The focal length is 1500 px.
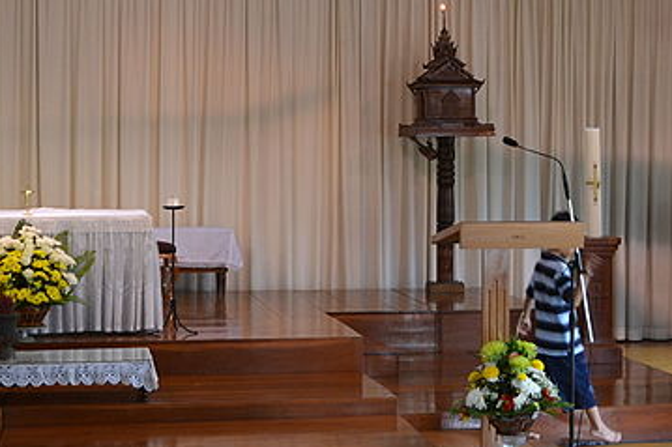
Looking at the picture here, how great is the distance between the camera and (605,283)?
447 inches

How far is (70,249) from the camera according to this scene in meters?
9.34

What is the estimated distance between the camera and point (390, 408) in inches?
338

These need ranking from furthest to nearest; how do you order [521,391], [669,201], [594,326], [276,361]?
[669,201] > [594,326] > [276,361] > [521,391]

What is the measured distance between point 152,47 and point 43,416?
491cm

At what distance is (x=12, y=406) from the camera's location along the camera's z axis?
8258 millimetres

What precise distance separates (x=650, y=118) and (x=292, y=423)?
610cm

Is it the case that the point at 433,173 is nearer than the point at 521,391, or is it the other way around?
the point at 521,391

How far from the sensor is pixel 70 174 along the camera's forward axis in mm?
12306

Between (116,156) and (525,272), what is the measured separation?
3.69 metres

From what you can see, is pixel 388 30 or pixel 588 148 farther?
pixel 388 30

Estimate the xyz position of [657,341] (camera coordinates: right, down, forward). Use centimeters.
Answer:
(285, 105, 1316)

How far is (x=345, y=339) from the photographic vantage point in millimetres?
9142

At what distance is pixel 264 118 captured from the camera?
496 inches

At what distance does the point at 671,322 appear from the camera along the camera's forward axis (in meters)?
13.3

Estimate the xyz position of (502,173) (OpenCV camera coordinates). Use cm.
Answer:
(145, -44, 1300)

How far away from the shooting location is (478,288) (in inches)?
492

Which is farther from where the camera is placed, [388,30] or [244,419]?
[388,30]

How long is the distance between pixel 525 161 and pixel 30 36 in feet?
14.1

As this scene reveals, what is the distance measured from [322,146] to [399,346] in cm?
241

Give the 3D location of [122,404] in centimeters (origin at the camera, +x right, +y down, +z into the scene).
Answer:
(-116, 99, 835)

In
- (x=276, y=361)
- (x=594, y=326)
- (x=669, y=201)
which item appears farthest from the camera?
(x=669, y=201)

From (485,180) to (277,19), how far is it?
7.42 ft
